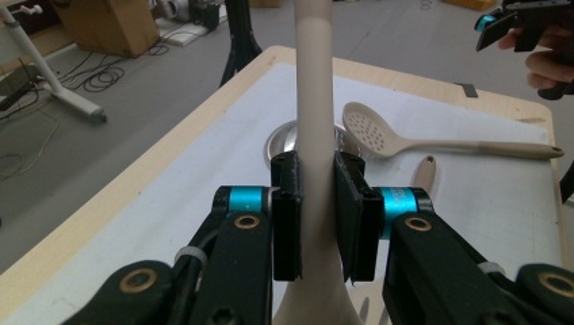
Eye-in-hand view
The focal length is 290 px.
point (446, 91) z distance from camera = 57.6 centimetres
point (512, 164) camera distance = 42.3 centimetres
point (540, 211)/the handle near (314, 102) farther from lens = Point (540, 211)
camera range to point (142, 168) = 44.5 centimetres
point (294, 215) or point (41, 69) in front = Point (294, 215)
Euclidean distance point (512, 164) to the handle near (314, 102) = 46.1 centimetres
point (294, 215) to point (540, 211) dist = 43.9 centimetres
